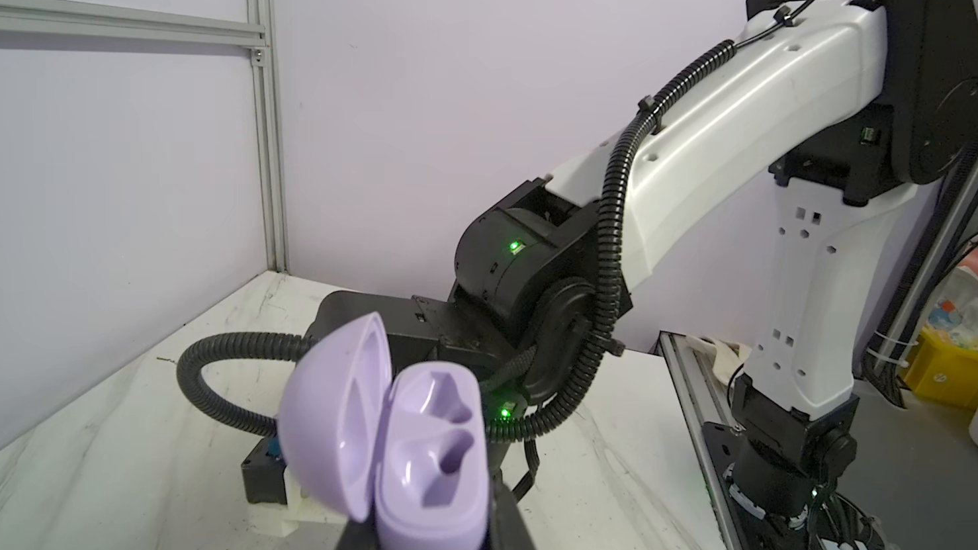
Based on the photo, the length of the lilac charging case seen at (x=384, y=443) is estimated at 5 cm.
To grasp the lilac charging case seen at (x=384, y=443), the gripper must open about 3 cm.
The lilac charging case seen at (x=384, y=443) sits 8 cm from the camera.
